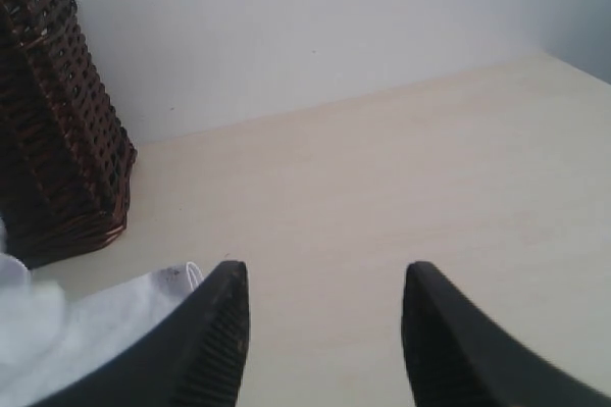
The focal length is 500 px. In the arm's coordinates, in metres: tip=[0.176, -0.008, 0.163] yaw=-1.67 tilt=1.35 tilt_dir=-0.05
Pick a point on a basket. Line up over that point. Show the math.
Basket: at (50, 126)
Going straight down, the gripper lands: below the picture
Gap right in the picture ≈ -0.267 m
Gap up in the picture ≈ 0.320 m
Picture right, in the arm's axes = (cos(yaw), sin(yaw)) = (cos(-1.67), sin(-1.67)) = (-0.099, -0.995)
Picture up, in the arm's axes = (-sin(yaw), cos(yaw)) = (0.995, -0.099)
Move = gap right × picture right + gap up × picture up = -0.267 × (-0.099, -0.995) + 0.320 × (0.995, -0.099) = (0.345, 0.234) m
Goal = tip + move = (0.176, -0.008) + (0.345, 0.234) = (0.521, 0.226) m
Length of the move = √(0.345² + 0.234²) = 0.417 m
Already lined up (within 0.02 m)? 0.417 ≥ 0.02, so no
